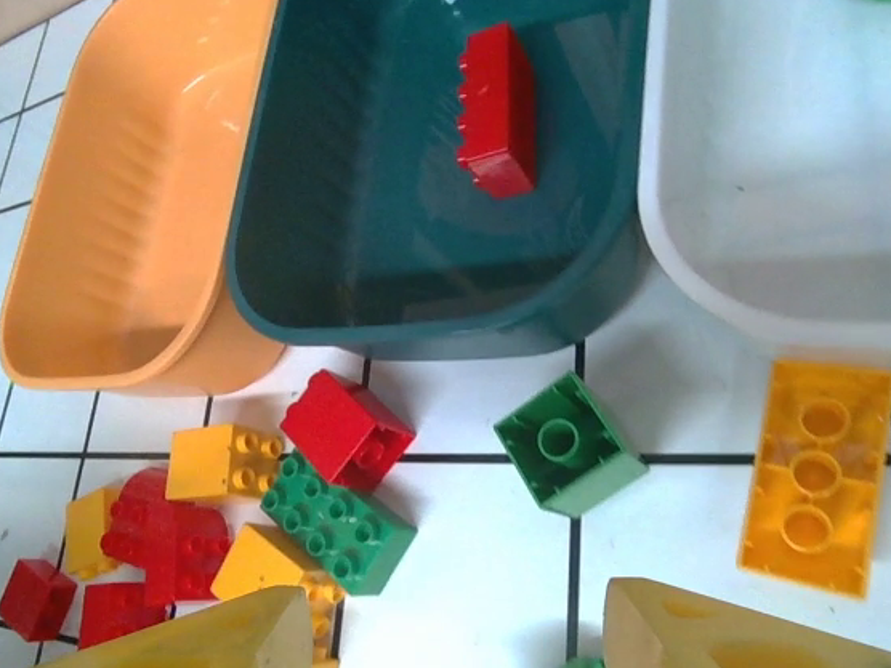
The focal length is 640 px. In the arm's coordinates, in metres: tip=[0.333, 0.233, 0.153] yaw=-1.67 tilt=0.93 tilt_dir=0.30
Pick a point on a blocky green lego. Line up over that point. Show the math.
Blocky green lego: at (563, 444)
Going straight down, the gripper lands at: (652, 620)
Gap right in the image: about -0.013 m
Gap up in the image: about 0.054 m
Image right, in the arm's axes = (cos(yaw), sin(yaw)) = (cos(-1.67), sin(-1.67)) = (-0.099, -0.995)
Image up, in the arm's axes = (-sin(yaw), cos(yaw)) = (0.995, -0.099)
Move = gap right * image right + gap up * image up = -0.013 * (-0.099, -0.995) + 0.054 * (0.995, -0.099) = (0.055, 0.008) m
Target = tip + move = (0.333, 0.233) + (0.055, 0.008) = (0.388, 0.241) m
Distance to move = sqrt(0.055^2 + 0.008^2) = 0.056 m
Lined up already (within 0.02 m)? 0.056 >= 0.02, so no
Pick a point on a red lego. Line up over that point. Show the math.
Red lego: at (350, 436)
Going straight down, the gripper lands at: (652, 620)
Gap right in the image: about -0.098 m
Gap up in the image: about 0.070 m
Image right, in the arm's axes = (cos(yaw), sin(yaw)) = (cos(-1.67), sin(-1.67)) = (-0.099, -0.995)
Image up, in the arm's axes = (-sin(yaw), cos(yaw)) = (0.995, -0.099)
Move = gap right * image right + gap up * image up = -0.098 * (-0.099, -0.995) + 0.070 * (0.995, -0.099) = (0.079, 0.091) m
Target = tip + move = (0.333, 0.233) + (0.079, 0.091) = (0.412, 0.324) m
Distance to move = sqrt(0.079^2 + 0.091^2) = 0.121 m
Lined up already (within 0.02 m)? 0.121 >= 0.02, so no
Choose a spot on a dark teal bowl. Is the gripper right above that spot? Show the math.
Dark teal bowl: at (367, 247)
Going straight down, the gripper lands at: (652, 620)
Gap right in the image: about -0.108 m
Gap up in the image: about 0.171 m
Image right, in the arm's axes = (cos(yaw), sin(yaw)) = (cos(-1.67), sin(-1.67)) = (-0.099, -0.995)
Image up, in the arm's axes = (-sin(yaw), cos(yaw)) = (0.995, -0.099)
Move = gap right * image right + gap up * image up = -0.108 * (-0.099, -0.995) + 0.171 * (0.995, -0.099) = (0.181, 0.091) m
Target = tip + move = (0.333, 0.233) + (0.181, 0.091) = (0.514, 0.324) m
Distance to move = sqrt(0.181^2 + 0.091^2) = 0.203 m
Lined up (within 0.02 m)? 0.203 >= 0.02, so no
